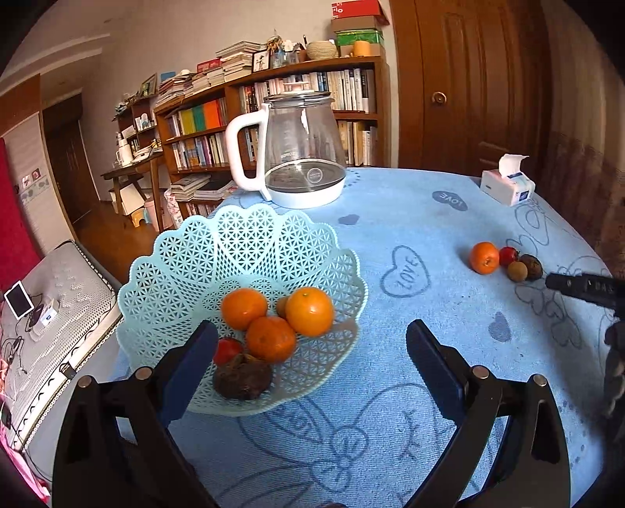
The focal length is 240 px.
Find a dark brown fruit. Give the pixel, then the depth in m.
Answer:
[242,378], 0.134 m

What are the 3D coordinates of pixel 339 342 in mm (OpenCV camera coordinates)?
(20, 59, 157)

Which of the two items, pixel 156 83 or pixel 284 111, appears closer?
pixel 284 111

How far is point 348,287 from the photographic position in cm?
19.6

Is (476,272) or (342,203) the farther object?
(342,203)

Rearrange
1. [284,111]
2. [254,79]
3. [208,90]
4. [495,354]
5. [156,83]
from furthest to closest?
1. [156,83]
2. [208,90]
3. [254,79]
4. [284,111]
5. [495,354]

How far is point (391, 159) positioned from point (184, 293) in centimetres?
121.9

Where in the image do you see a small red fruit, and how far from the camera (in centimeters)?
(229, 349), 17.0 centimeters

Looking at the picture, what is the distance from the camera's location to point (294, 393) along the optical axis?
0.412 feet

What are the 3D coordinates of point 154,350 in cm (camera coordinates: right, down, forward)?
(-12.9, 7.8, 15.8)

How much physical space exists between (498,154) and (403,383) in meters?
1.261

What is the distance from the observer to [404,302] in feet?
0.730

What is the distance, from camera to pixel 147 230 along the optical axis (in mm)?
2129

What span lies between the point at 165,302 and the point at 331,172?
300 mm

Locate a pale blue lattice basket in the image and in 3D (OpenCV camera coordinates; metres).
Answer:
[188,270], at (-0.133, 0.015, 0.238)

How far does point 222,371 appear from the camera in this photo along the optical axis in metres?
0.138

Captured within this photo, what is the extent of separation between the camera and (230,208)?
25.8 cm

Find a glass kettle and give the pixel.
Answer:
(301, 156)

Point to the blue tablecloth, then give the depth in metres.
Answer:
(391, 391), 0.155 metres

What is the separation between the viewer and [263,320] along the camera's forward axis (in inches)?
7.02

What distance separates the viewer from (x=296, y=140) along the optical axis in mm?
337

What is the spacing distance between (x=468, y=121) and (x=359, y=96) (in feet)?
1.808
